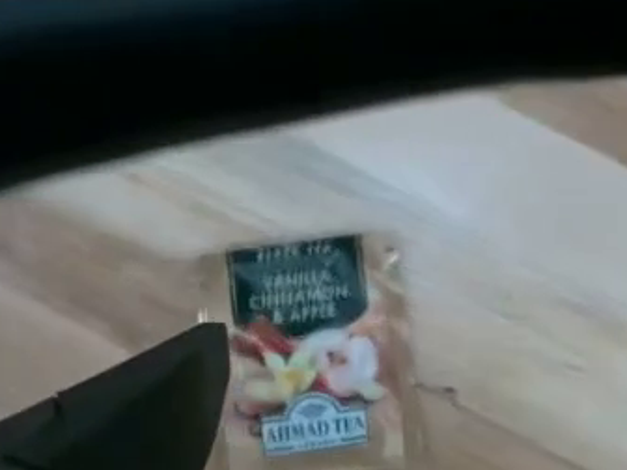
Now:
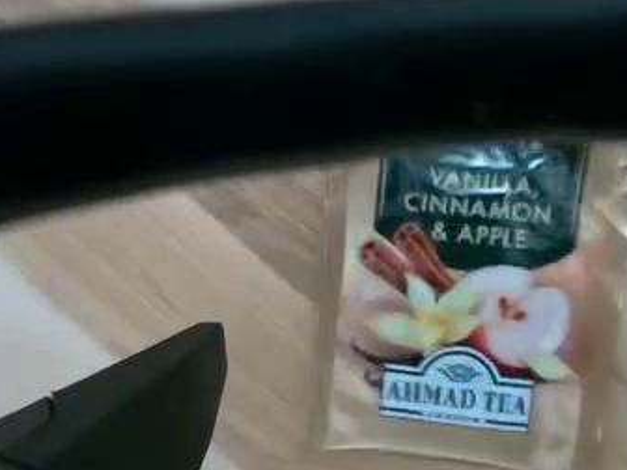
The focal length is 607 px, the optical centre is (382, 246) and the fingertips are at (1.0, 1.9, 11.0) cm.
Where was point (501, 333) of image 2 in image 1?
[334, 375]
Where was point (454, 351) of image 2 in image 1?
[305, 397]
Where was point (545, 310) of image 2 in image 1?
[359, 352]
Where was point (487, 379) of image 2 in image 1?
[333, 410]
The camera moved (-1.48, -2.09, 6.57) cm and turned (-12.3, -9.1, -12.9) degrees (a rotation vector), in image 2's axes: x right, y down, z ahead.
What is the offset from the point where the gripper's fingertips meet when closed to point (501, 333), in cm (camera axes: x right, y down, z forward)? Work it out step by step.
Match in image 1: (334, 375)
Lens distortion: small
With the camera's turn undone = (334, 375) rotated by (12.3, 9.1, 12.9) degrees = (418, 241)
Shift in y = 241 − 333 = -92 px
Pixels from centre = 241 − 246 = -5 px
Depth = (focal length × move down − pixels from centre × move ahead) ÷ shift = (607 × (-2.09) − (-5) × 6.57) ÷ (-92) = (-1268.63 − (-32.85)) ÷ (-92) = -1235.78 ÷ (-92) = 13.4 cm
Right of the camera = (x − centre x) × depth ÷ focal length = (501 − 382) × 13.4 ÷ 607 = 2.6 cm
Down from the camera = (y − centre y) × depth ÷ focal length = (333 − 246) × 13.4 ÷ 607 = 1.9 cm
From the fingertips = (right, down, depth) − fingertips = (2.6, 1.9, 13.4) − (1.0, 1.9, 11.0) = (1.6, 0.0, 2.4) cm
Between the fingers? no
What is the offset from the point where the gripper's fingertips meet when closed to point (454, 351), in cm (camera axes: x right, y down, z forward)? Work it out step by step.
Match in image 1: (305, 397)
Lens distortion: small
With the camera's turn undone = (305, 397) rotated by (12.3, 9.1, 12.9) degrees = (386, 254)
Shift in y = 254 − 351 = -97 px
Pixels from centre = 254 − 246 = 8 px
Depth = (focal length × move down − pixels from centre × move ahead) ÷ shift = (607 × (-2.09) − 8 × 6.57) ÷ (-97) = (-1268.63 − 52.56) ÷ (-97) = -1321.19 ÷ (-97) = 13.6 cm
Right of the camera = (x − centre x) × depth ÷ focal length = (454 − 382) × 13.6 ÷ 607 = 1.6 cm
Down from the camera = (y − centre y) × depth ÷ focal length = (351 − 246) × 13.6 ÷ 607 = 2.4 cm
From the fingertips = (right, down, depth) − fingertips = (1.6, 2.4, 13.6) − (1.0, 1.9, 11.0) = (0.6, 0.5, 2.6) cm
Between the fingers? no
